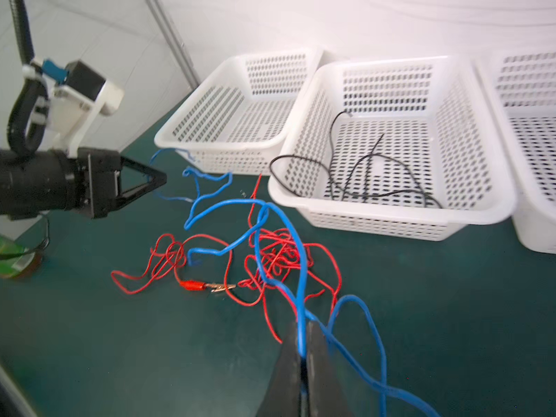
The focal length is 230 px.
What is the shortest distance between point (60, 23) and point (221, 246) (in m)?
0.61

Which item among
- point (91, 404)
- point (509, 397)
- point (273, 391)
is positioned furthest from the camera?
point (91, 404)

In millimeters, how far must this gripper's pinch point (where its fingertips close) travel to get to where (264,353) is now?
225

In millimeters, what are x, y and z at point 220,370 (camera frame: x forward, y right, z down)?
(291, -66, 179)

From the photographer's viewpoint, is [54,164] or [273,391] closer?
[273,391]

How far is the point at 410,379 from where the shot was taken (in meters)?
0.23

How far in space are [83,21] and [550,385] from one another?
988 mm

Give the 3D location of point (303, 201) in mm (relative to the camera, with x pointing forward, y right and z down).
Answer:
(268, 31, -8)

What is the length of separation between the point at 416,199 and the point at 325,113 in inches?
9.09

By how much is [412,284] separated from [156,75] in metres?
0.85

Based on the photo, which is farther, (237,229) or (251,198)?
(251,198)

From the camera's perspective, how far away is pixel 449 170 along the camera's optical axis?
322mm

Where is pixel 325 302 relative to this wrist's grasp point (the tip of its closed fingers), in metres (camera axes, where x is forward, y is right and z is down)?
(0.203, 0.052, 0.065)

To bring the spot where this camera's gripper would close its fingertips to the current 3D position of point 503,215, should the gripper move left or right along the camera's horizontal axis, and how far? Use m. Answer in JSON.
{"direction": "right", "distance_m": 0.194}

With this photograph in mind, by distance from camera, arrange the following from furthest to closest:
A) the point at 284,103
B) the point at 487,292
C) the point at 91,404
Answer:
the point at 284,103 > the point at 91,404 > the point at 487,292

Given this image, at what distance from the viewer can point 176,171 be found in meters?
0.56

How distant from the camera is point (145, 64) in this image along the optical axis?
0.72 meters

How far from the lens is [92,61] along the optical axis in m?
0.62

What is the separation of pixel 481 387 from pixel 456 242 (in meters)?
0.15

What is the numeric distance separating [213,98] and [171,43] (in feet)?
1.14

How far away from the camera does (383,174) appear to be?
0.38 meters

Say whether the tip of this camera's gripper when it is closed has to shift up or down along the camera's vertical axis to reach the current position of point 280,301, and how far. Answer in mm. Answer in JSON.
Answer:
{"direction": "down", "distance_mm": 68}

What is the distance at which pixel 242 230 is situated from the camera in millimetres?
407

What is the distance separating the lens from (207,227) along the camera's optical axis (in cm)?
43.4

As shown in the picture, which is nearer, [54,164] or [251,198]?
[54,164]

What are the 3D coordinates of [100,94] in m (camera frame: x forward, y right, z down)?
(0.268, -0.187, -0.114)

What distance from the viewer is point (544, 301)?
8.89 inches
